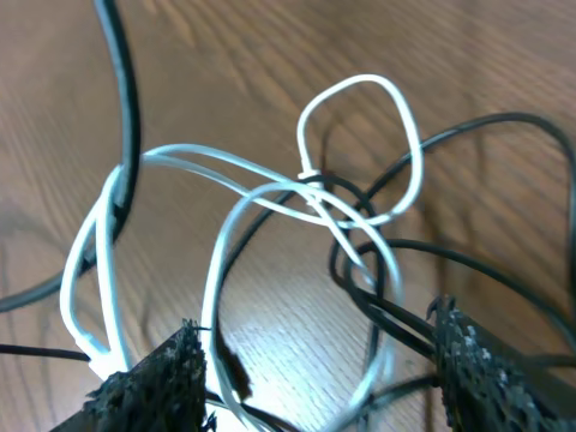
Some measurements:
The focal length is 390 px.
How far is the surface at [480, 231] to the surface at [46, 220]?
Options: 6.3 inches | 12.6 inches
Answer: 12.6 inches
Give me the depth of the surface at [454, 39].
Options: 5.8 inches | 9.7 inches
Answer: 9.7 inches
Work out whether the surface at [204, 229] or the surface at [448, 403] is the more distant one.
Options: the surface at [448, 403] | the surface at [204, 229]
Answer: the surface at [204, 229]
At what distance from the camera does the surface at [480, 231] appear?
Options: 17.0 inches | 4.1 inches | 8.3 inches | 34.6 inches
Answer: 8.3 inches
Which is nearer in depth, the surface at [436, 28] or the surface at [46, 220]?
Options: the surface at [436, 28] | the surface at [46, 220]
Answer: the surface at [436, 28]
How far away does the surface at [64, 93] sit from the point where this was shot?
Options: 14.0 inches | 30.4 inches | 65.7 inches
Answer: 14.0 inches
